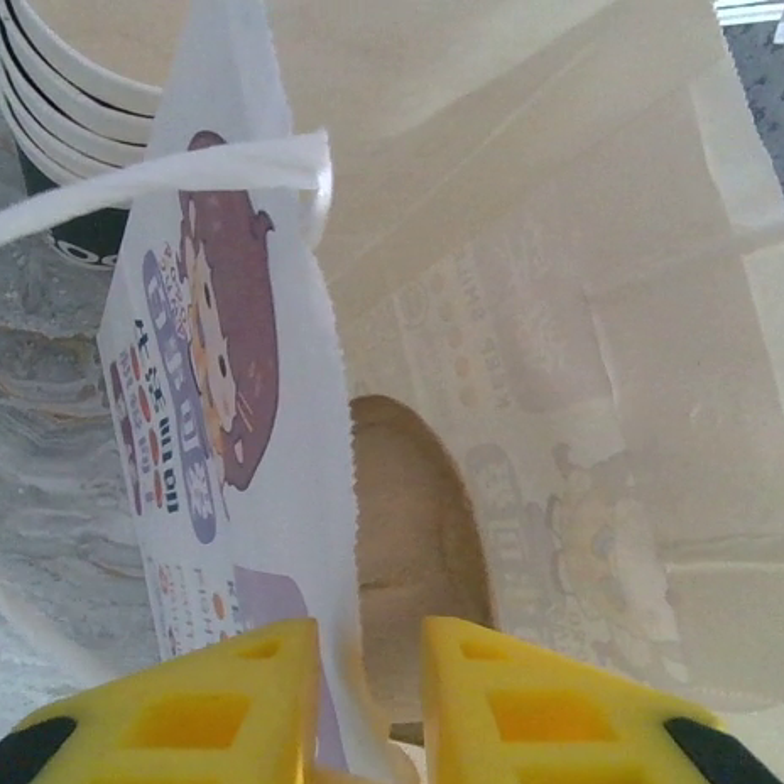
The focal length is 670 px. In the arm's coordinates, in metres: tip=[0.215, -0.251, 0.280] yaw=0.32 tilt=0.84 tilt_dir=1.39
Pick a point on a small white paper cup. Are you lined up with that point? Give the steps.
Small white paper cup: at (65, 85)
Where the gripper would land if lowered vertically: (368, 655)
Offset right in the image ≈ -0.050 m
Offset up in the image ≈ 0.152 m
Image right, in the arm's axes = (cos(yaw), sin(yaw)) = (cos(0.32), sin(0.32)) = (0.949, 0.315)
Image up, in the arm's axes = (-sin(yaw), cos(yaw)) = (-0.315, 0.949)
Move = offset right × image right + offset up × image up = -0.050 × (0.949, 0.315) + 0.152 × (-0.315, 0.949) = (-0.095, 0.128) m
Target = tip + move = (0.215, -0.251) + (-0.095, 0.128) = (0.120, -0.123) m
Distance to move = √((-0.095)² + 0.128²) = 0.159 m
Lined up (within 0.02 m)? 0.159 ≥ 0.02, so no
